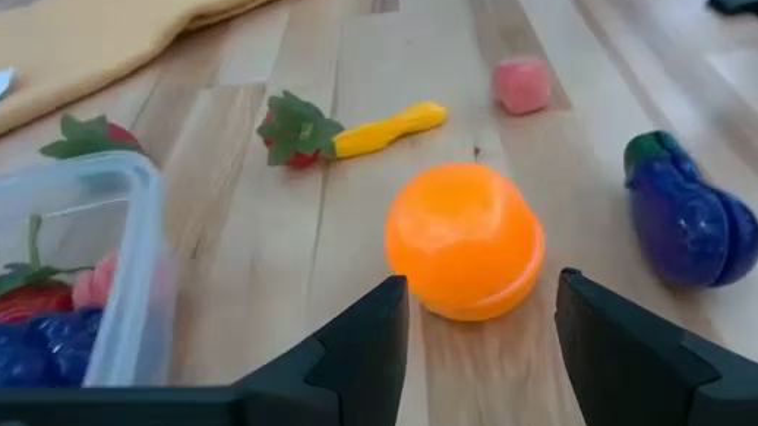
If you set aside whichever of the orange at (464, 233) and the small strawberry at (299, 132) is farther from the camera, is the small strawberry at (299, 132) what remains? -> No
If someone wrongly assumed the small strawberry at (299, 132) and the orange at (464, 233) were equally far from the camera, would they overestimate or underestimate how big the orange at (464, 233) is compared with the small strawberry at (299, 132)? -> Overestimate
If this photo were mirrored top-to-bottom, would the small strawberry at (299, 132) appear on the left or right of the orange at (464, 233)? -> Left
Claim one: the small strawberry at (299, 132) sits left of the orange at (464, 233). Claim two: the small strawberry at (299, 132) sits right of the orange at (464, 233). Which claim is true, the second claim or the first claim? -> The first claim
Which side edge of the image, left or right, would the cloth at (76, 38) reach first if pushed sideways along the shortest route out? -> Left
